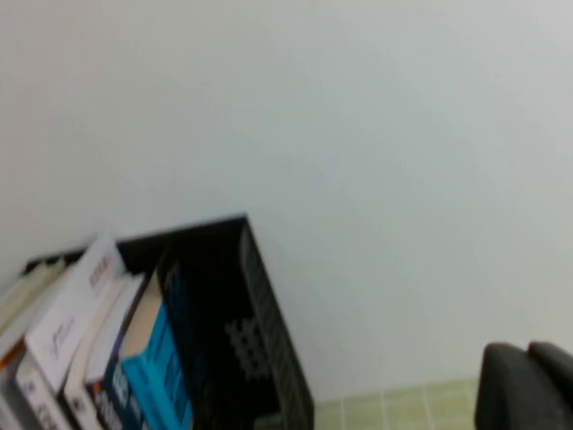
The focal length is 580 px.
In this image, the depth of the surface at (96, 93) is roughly 54.3 centimeters.
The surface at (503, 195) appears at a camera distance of 55.5 centimeters.
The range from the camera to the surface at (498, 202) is 55.8 centimeters.
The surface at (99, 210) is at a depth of 59.3 centimeters.
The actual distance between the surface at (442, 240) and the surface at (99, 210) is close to 34.8 centimeters.
